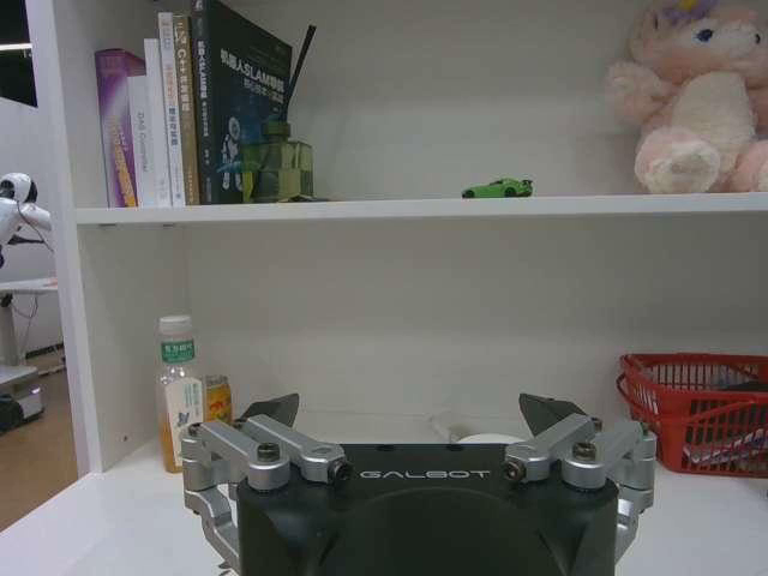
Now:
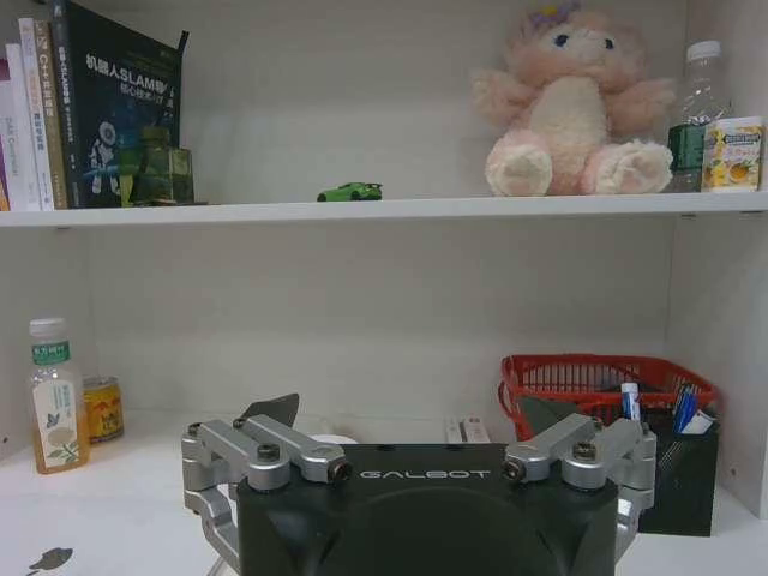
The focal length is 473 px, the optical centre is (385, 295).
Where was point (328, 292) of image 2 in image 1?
[436, 290]
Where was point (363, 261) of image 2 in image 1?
[473, 258]
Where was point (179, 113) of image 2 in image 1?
[287, 109]
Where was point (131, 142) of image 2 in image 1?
[251, 137]
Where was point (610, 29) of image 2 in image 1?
[758, 22]
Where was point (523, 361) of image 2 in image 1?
[637, 360]
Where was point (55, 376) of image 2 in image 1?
[183, 374]
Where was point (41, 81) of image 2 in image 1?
[178, 75]
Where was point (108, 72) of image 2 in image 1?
[236, 67]
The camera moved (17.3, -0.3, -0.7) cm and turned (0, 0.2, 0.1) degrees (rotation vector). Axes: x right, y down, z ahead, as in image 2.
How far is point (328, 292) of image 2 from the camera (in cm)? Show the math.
Same point in image 1: (436, 290)
Lens distortion: small
With the camera's turn undone = (436, 290) rotated by (0, -0.2, -0.1) degrees = (434, 290)
Disparity in x = 434 - 328 = 106 px
Pixels from centre = 434 - 385 = 49 px
Depth = (focal length × move right - pixels from centre × move ahead) / disparity = (473 × 17.3 - 49 × (-0.7)) / 106 = (8182.9 - (-34.3)) / 106 = 8217.2 / 106 = 77.5 cm
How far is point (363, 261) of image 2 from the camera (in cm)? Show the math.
Same point in image 1: (473, 258)
Lens distortion: small
With the camera's turn undone = (473, 258) rotated by (0, -0.2, -0.1) degrees = (471, 258)
Disparity in x = 471 - 363 = 108 px
Pixels from centre = 471 - 385 = 86 px
Depth = (focal length × move right - pixels from centre × move ahead) / disparity = (473 × 17.3 - 86 × (-0.7)) / 108 = (8182.9 - (-60.2)) / 108 = 8243.1 / 108 = 76.3 cm
